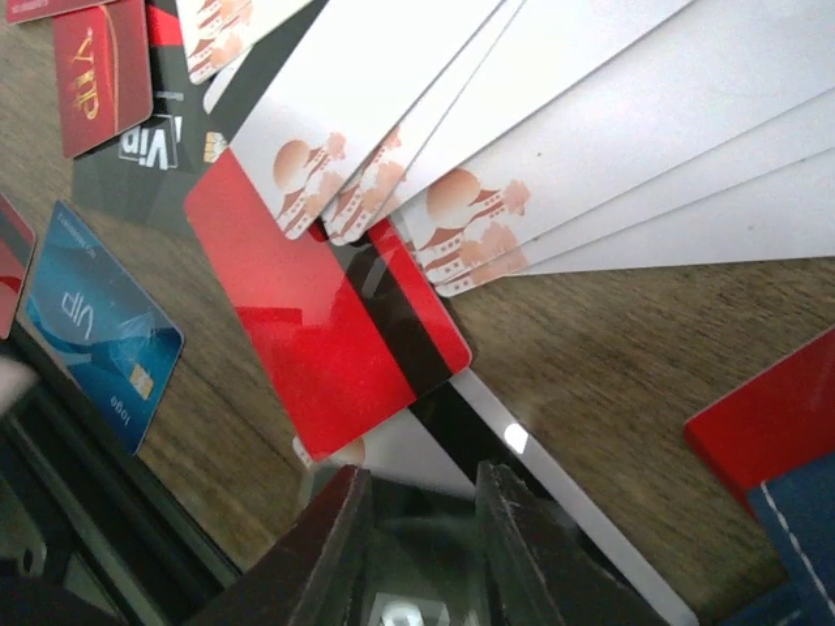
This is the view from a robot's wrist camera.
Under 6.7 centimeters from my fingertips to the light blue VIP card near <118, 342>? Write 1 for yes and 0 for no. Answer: 0
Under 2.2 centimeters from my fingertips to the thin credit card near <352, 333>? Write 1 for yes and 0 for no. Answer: 0
